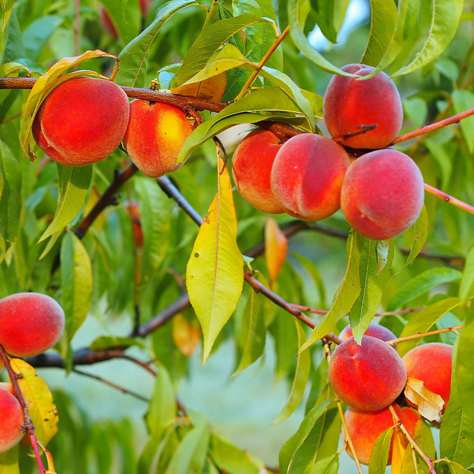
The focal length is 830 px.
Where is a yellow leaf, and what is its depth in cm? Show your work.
Position in the image: (216, 265)
Edge pixels: (204, 361), (221, 160)
Span in pixels = √((221 - 204)² + (361 - 160)²) = 202 px
Physical span ≈ 13.4 cm
Distance from the camera = focal length × physical span / span in pixels = 830 × 13.4 / 202 = 55.1 cm
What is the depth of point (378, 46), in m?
0.522
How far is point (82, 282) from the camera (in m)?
0.784
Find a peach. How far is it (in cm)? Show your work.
Position in the image: (82, 120)
Edge pixels: (41, 147), (125, 93)
Span in pixels = √((125 - 41)² + (147 - 93)²) = 100 px
Physical span ≈ 6.5 cm
Distance from the camera = focal length × physical span / span in pixels = 830 × 6.5 / 100 = 54.0 cm
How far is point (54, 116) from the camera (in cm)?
53.6
